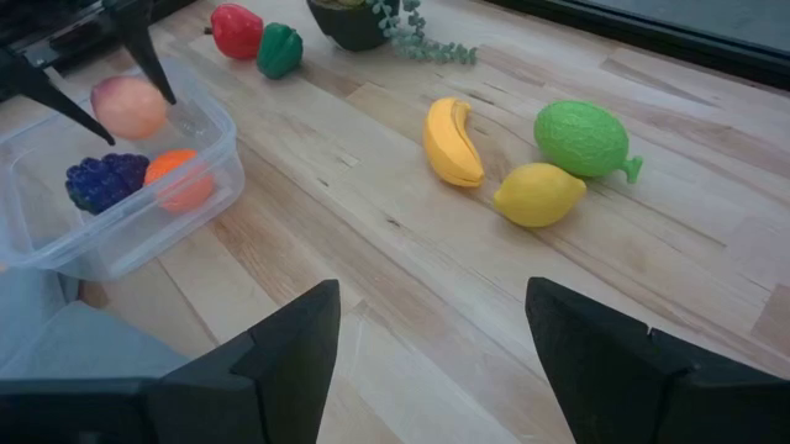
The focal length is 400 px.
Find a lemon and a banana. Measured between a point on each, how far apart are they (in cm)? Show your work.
Lemon: at (538, 193), depth ≈ 26.1 cm
Banana: at (453, 158), depth ≈ 29.8 cm
Gap across the image ≈ 5.8 cm
Depth gap = 29.8 - 26.1 = 3.7 cm
Total distance = sqrt(gap across the image^2 + depth gap^2) = sqrt(5.8^2 + 3.7^2) = 6.9 cm
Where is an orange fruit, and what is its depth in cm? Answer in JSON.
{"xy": [179, 202], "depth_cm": 29.5}
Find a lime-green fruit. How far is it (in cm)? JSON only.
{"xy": [580, 133], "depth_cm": 27.8}
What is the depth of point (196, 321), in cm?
28.1
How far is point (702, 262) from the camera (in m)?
0.253
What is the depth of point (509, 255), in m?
0.276
